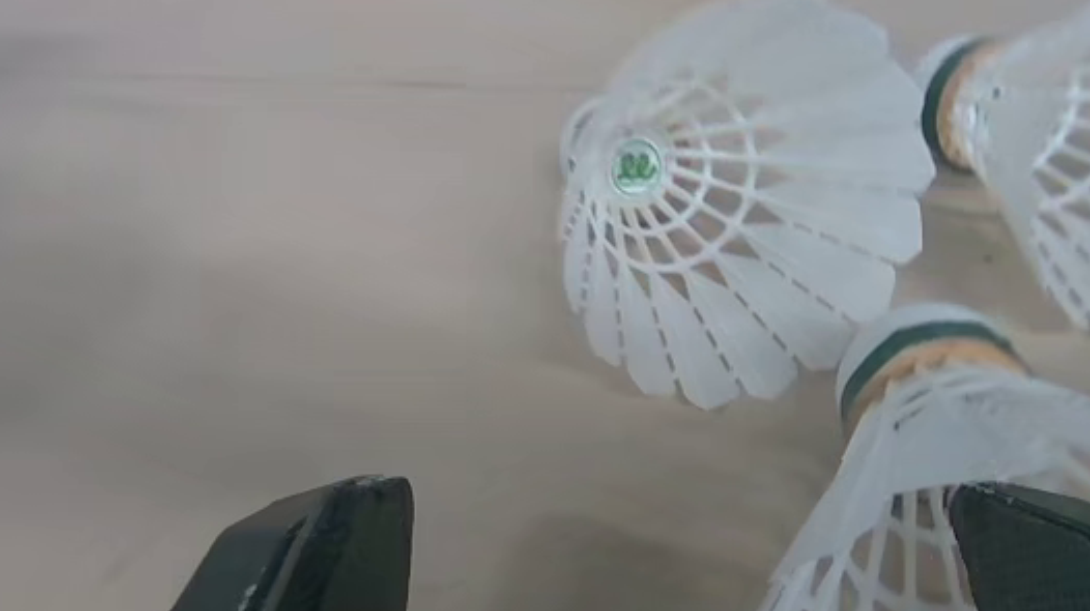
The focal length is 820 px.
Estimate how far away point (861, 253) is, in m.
0.148
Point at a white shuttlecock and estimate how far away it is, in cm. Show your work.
Pixel: (749, 177)
Edge pixels: (711, 5), (778, 393)
Size in the image = √((778 - 711)² + (393 - 5)²) = 394 px
True size ≈ 7.4 cm
Distance = focal length · true size / size in the image = 820 · 7.4 / 394 = 15.4 cm
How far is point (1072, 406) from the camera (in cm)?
10.8
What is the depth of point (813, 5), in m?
0.147
